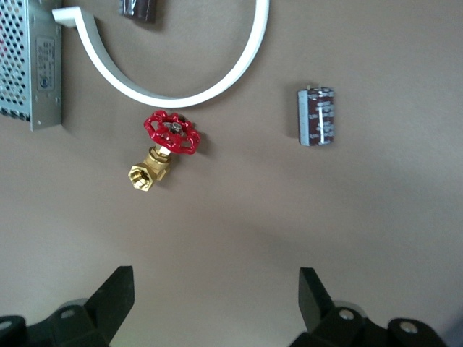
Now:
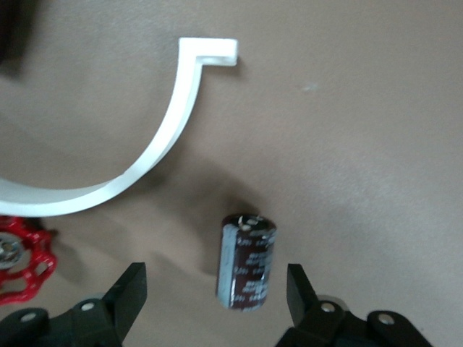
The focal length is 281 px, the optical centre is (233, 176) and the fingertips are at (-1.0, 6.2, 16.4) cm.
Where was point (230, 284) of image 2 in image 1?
[308, 128]
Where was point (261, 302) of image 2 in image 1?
[330, 139]
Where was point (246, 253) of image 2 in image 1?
[315, 103]
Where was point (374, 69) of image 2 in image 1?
out of view
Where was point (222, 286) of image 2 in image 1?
[303, 132]
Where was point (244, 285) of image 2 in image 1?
[317, 126]
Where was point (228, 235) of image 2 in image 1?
[301, 96]
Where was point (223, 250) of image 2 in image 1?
[300, 107]
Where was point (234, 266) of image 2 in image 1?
[308, 115]
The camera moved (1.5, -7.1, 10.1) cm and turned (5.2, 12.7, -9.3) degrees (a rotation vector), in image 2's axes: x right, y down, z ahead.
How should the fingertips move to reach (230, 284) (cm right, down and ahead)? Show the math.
Same point in image 1: (308, 128)
Lens distortion: small
Corrected for the turn = (308, 128) rotated by (-5.2, -12.7, 9.3) degrees = (248, 162)
Parallax in y = 162 - 284 = -122 px
Pixels from centre = 162 - 176 = -14 px
Depth = (focal length × move down - pixels from centre × move ahead) / parallax = (281 × (-7.1) - (-14) × 10.1) / (-122) = (-1995.1 - (-141.4)) / (-122) = -1853.7 / (-122) = 15.2 cm
Right of the camera = (x - centre x) × depth / focal length = (230 - 233) × 15.2 / 281 = -0.2 cm
Down from the camera = (y - centre y) × depth / focal length = (284 - 176) × 15.2 / 281 = 5.8 cm
From the fingertips = (right, down, depth) - fingertips = (-0.2, 5.8, 15.2) - (-1.0, 6.2, 16.4) = (0.8, -0.4, -1.2) cm
Would closing now pinch that exact spot? yes
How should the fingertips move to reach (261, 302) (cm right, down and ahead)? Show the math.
Same point in image 1: (330, 139)
Lens distortion: small
Corrected for the turn = (330, 139) rotated by (-5.2, -12.7, 9.3) degrees = (266, 176)
Parallax in y = 176 - 302 = -126 px
Pixels from centre = 176 - 176 = 0 px
Depth = (focal length × move down - pixels from centre × move ahead) / parallax = (281 × (-7.1) - 0 × 10.1) / (-126) = (-1995.1 - 0) / (-126) = -1995.1 / (-126) = 15.8 cm
Right of the camera = (x - centre x) × depth / focal length = (261 - 233) × 15.8 / 281 = 1.6 cm
Down from the camera = (y - centre y) × depth / focal length = (302 - 176) × 15.8 / 281 = 7.1 cm
From the fingertips = (right, down, depth) - fingertips = (1.6, 7.1, 15.8) - (-1.0, 6.2, 16.4) = (2.6, 0.9, -0.6) cm
Would closing now pinch that exact spot? maybe
